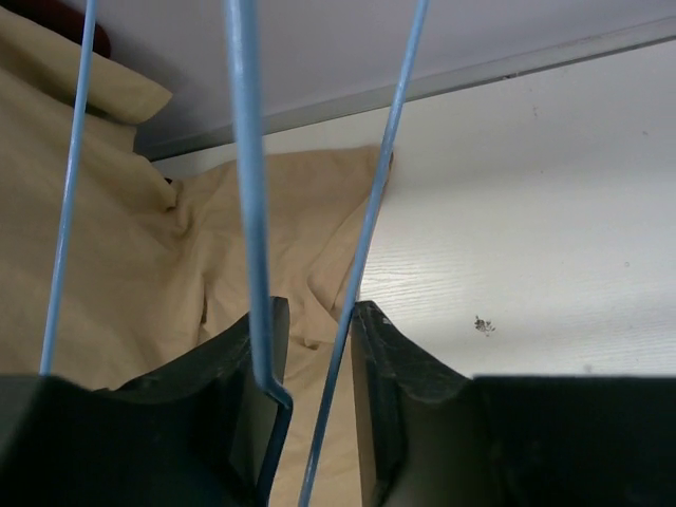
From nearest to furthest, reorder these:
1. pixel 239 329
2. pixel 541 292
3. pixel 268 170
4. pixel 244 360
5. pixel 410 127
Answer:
pixel 244 360 < pixel 239 329 < pixel 541 292 < pixel 410 127 < pixel 268 170

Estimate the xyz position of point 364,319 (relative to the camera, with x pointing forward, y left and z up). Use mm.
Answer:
(117, -9, -17)

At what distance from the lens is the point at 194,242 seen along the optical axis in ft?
1.569

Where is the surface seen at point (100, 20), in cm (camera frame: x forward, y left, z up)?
(38.1, 21.8, 22.3)

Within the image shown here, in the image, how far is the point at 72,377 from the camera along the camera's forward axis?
1.163ft

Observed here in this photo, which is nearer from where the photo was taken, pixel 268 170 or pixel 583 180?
pixel 583 180

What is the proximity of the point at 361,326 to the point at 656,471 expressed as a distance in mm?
84

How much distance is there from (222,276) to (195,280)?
3.1 centimetres

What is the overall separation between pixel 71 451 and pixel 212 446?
3.2cm

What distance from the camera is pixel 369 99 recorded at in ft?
1.620

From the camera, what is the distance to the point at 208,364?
84mm

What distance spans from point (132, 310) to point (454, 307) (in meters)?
0.323

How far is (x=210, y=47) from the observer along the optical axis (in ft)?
1.379

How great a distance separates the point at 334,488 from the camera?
40.8 cm

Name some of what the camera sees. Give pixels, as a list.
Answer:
- hanger (245, 158)

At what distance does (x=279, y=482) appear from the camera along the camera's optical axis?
0.423 meters

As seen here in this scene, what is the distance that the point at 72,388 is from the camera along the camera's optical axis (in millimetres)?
36

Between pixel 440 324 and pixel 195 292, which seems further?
pixel 195 292
